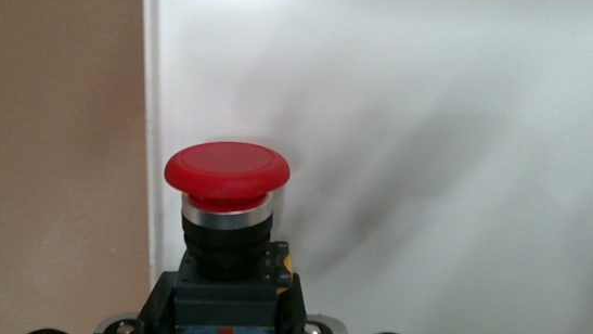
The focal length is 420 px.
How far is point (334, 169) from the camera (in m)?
0.234
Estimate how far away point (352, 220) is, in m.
0.246
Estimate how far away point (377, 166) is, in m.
0.234
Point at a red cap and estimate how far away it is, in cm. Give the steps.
Location: (227, 177)
Edge pixels: (165, 177), (288, 177)
Span in the image = 288 - 165 = 123 px
Real span ≈ 3.8 cm
Distance = focal length * real span / span in the image = 420 * 3.8 / 123 = 13.0 cm
